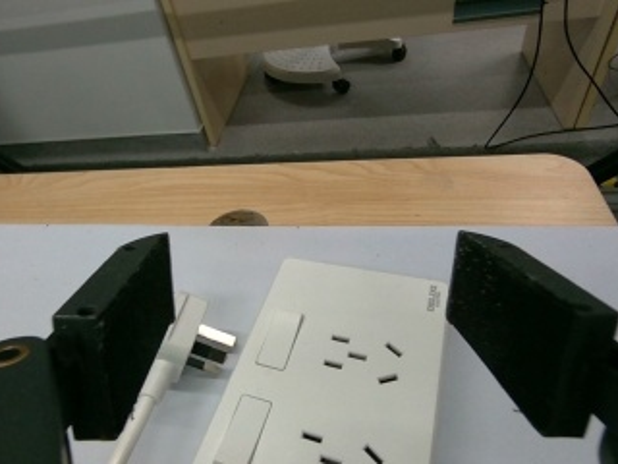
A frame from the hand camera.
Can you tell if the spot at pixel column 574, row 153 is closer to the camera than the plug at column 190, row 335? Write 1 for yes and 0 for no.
0
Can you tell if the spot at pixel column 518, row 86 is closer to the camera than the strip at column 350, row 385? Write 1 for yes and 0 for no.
0
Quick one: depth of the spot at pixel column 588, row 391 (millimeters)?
~74 mm.
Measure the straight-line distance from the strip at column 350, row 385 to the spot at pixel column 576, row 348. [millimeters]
~116 mm.
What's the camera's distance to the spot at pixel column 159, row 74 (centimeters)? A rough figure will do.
~133 cm.
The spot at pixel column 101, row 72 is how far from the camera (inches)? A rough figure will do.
~53 in.
